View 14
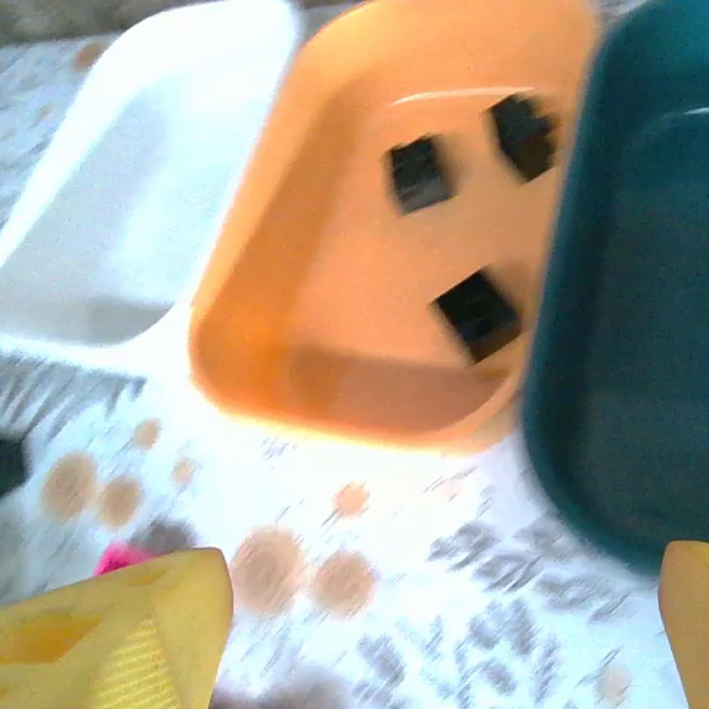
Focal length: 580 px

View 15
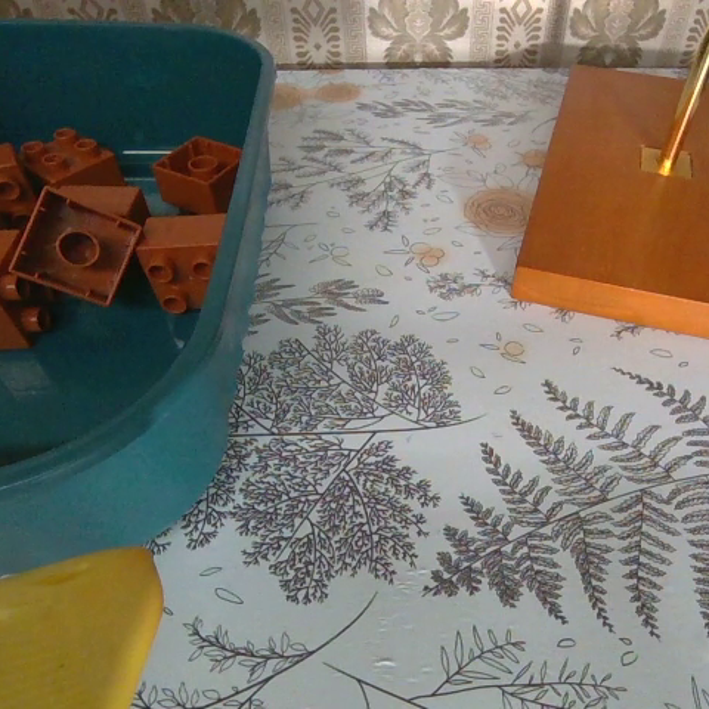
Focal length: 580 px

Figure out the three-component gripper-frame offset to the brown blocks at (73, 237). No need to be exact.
129 millimetres left, then 24 millimetres up, then 132 millimetres forward

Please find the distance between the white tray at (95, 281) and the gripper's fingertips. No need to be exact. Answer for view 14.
382 millimetres

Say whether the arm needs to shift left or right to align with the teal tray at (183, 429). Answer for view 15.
Left

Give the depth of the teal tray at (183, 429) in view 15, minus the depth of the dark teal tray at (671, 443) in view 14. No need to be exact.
-95 millimetres

